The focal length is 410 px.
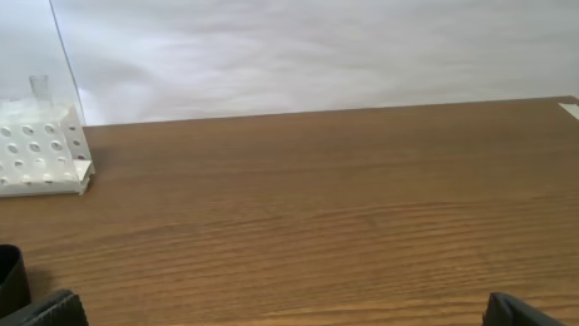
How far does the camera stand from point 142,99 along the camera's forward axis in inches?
23.63

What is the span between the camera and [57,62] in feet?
1.839

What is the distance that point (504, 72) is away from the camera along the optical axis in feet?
2.130

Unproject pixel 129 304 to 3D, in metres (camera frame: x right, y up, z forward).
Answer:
(-0.125, -0.110, 0.310)

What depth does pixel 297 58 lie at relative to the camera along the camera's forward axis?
1.974 feet

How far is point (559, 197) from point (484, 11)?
11.84 inches

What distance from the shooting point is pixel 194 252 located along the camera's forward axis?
1.190ft

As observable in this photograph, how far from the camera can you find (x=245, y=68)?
23.62 inches

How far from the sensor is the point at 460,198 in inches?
17.01

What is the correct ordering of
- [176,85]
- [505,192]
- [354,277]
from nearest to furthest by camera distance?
[354,277] → [505,192] → [176,85]

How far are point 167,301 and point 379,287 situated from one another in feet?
0.553

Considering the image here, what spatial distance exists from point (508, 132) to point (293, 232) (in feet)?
1.208

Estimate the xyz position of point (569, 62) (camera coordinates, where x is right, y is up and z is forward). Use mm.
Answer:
(440, 158, 655)

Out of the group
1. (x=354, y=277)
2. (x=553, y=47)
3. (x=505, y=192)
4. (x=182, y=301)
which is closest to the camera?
(x=182, y=301)

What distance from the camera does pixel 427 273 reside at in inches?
13.25

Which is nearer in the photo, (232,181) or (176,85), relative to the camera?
(232,181)

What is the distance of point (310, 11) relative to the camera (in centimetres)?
57.1

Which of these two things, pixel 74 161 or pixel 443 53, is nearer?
pixel 74 161

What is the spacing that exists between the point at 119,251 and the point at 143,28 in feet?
1.067

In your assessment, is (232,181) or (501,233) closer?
(501,233)

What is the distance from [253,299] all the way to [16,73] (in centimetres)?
48.2

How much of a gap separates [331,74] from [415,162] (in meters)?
0.198

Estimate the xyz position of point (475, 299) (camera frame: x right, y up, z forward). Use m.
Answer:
(0.145, -0.106, 0.312)
